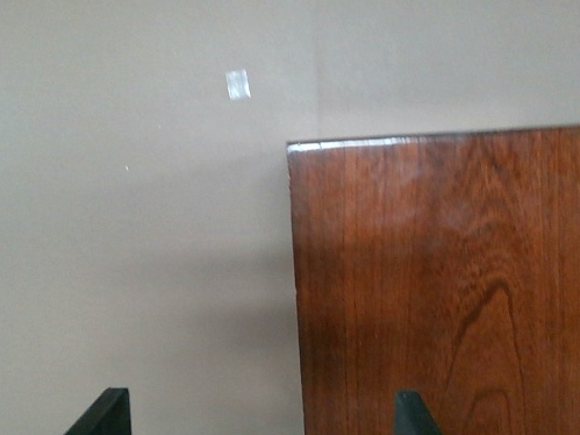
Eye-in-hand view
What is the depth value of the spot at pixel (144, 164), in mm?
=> 540
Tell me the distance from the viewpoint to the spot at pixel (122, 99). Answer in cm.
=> 53.0
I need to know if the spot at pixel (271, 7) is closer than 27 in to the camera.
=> yes
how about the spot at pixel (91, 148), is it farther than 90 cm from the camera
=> no
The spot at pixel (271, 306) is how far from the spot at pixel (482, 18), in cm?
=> 41.4
